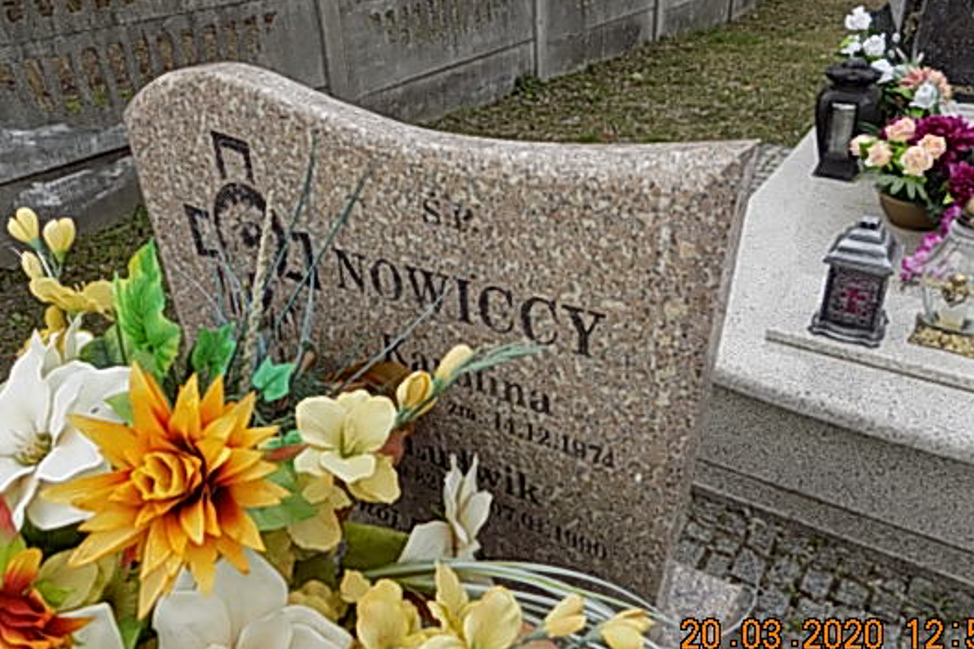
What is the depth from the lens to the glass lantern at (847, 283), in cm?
153.9
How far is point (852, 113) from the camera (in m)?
2.390
